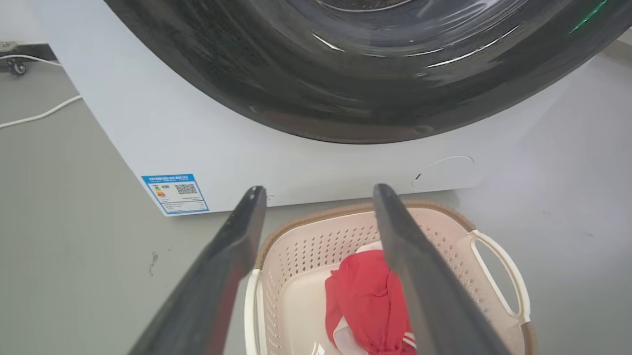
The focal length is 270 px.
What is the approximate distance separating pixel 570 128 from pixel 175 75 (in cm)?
103.3

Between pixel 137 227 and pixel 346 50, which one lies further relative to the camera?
pixel 137 227

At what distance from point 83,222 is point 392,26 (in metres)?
0.609

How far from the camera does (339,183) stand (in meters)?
0.483

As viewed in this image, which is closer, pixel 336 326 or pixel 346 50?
pixel 346 50

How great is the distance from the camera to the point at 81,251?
0.474 m

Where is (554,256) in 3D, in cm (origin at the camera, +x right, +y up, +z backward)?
(47.9, -15.9, -51.5)

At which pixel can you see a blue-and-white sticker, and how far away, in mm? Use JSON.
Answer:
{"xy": [174, 192], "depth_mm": 430}

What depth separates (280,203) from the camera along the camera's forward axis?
1.665ft

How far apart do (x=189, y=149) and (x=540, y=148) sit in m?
0.846

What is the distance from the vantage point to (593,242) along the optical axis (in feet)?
1.773

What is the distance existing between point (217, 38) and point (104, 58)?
11.6cm

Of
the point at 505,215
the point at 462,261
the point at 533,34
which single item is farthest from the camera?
the point at 505,215

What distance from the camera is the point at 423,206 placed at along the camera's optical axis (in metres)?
0.393

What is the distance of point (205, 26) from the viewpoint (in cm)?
21.5

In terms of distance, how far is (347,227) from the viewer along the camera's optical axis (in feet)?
1.319

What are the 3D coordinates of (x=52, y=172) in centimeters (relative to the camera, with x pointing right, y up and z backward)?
(-55.4, 1.0, -56.6)

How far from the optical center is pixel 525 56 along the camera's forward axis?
0.891 feet
